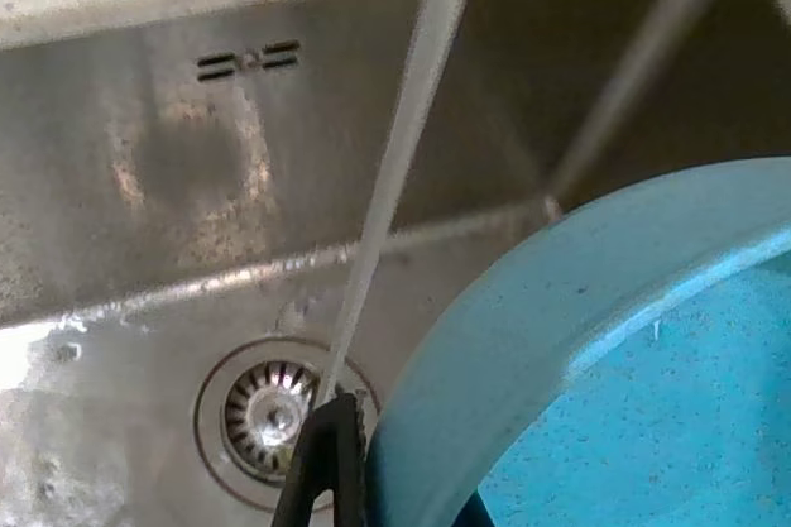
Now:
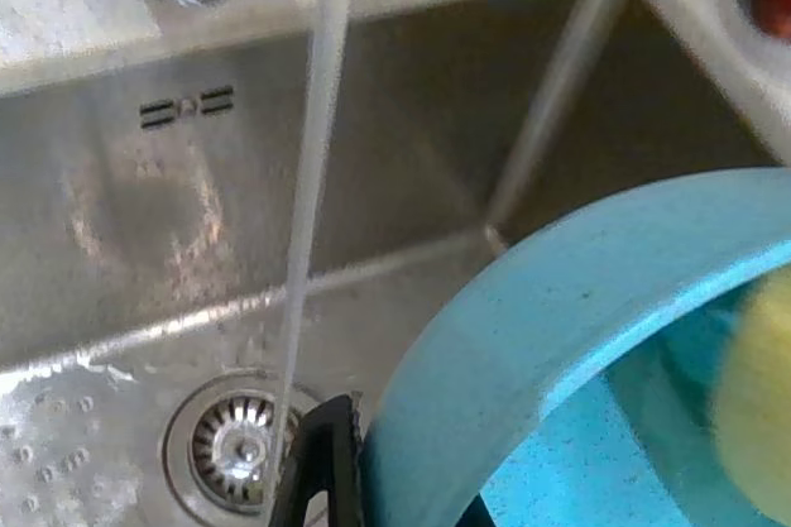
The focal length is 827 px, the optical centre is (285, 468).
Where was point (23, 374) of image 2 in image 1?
[55, 324]
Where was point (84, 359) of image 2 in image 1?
[119, 313]
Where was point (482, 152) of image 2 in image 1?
[553, 121]
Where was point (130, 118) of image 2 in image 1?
[187, 69]
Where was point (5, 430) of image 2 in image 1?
[34, 382]
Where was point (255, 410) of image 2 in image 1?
[292, 376]
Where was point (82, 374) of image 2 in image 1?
[116, 329]
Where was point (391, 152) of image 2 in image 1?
[458, 116]
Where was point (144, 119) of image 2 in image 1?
[202, 71]
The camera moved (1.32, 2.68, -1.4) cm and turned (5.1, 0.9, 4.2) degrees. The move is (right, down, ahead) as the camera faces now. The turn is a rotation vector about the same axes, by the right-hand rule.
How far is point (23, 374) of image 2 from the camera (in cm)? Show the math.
In image 1: (55, 324)
Lens distortion: small
Corrected for the turn = (55, 324) rotated by (-5.1, -0.9, -4.2) degrees = (36, 416)
Shift in y = 416 - 374 = 42 px
Pixels from centre = 416 - 468 = -52 px
Depth = (focal length × move down - pixels from centre × move ahead) / shift = (827 × 2.68 - (-52) × (-1.4)) / 42 = (2216.36 - 72.8) / 42 = 2143.56 / 42 = 51.0 cm
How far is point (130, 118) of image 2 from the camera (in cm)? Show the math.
In image 1: (187, 69)
Lens distortion: small
Corrected for the turn = (187, 69) rotated by (-5.1, -0.9, -4.2) degrees = (152, 164)
Shift in y = 164 - 118 = 46 px
Pixels from centre = 164 - 468 = -304 px
Depth = (focal length × move down - pixels from centre × move ahead) / shift = (827 × 2.68 - (-304) × (-1.4)) / 46 = (2216.36 - 425.6) / 46 = 1790.76 / 46 = 38.9 cm
